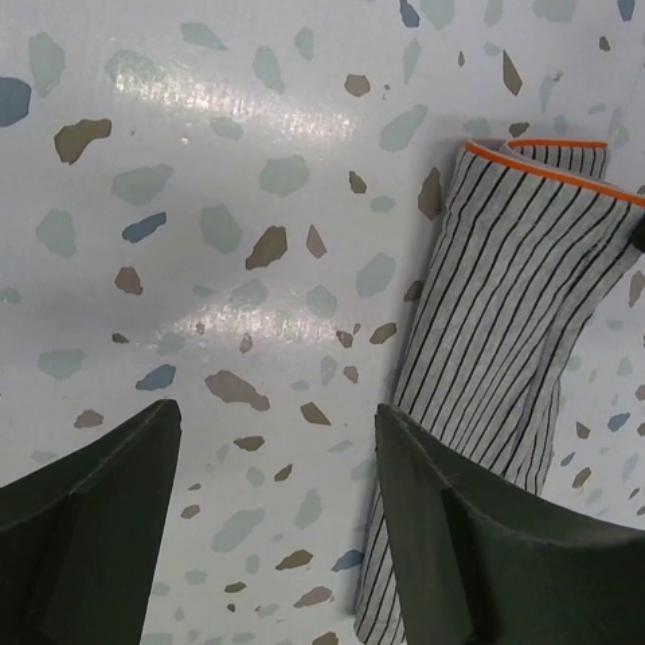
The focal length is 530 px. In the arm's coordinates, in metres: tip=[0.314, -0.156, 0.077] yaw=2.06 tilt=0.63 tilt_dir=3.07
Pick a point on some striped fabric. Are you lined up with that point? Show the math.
Striped fabric: pixel (534, 247)
Going straight down, the gripper lands at: (222, 339)
Gap right in the picture ≈ 0.119 m
Gap up in the picture ≈ 0.035 m
Picture right, in the arm's axes = (cos(yaw), sin(yaw)) = (cos(2.06), sin(2.06)) = (-0.470, 0.883)
Picture up, in the arm's axes = (-sin(yaw), cos(yaw)) = (-0.883, -0.470)
Move = gap right * picture right + gap up * picture up = 0.119 * (-0.470, 0.883) + 0.035 * (-0.883, -0.470) = (-0.087, 0.089) m
Goal = tip + move = (0.314, -0.156) + (-0.087, 0.089) = (0.227, -0.067) m
Distance to move = sqrt((-0.087)^2 + 0.089^2) = 0.124 m
Lined up (within 0.02 m)? 0.124 >= 0.02, so no
